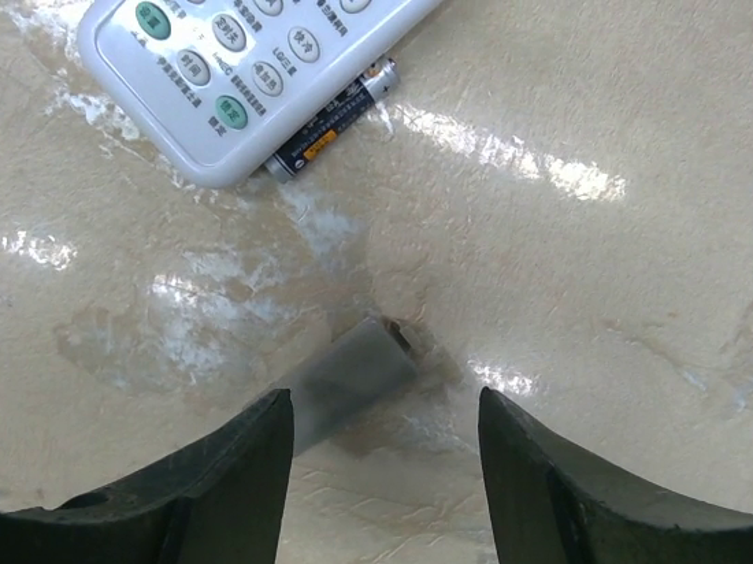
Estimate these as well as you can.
In the left-right direction, how far is the white remote at 219,78 from the fingers, in centimetres? left 3.8 cm
Tell me the distance between the camera and the battery at 381,78. In centimetres, please. 13.8 cm
Can you confirm the jaws are lined up with the battery at 381,78 to within 3 cm? nope
How far forward, along the gripper's axis, is the white remote at 219,78 from the tips of the jaws, in centimetres? 4.4 cm
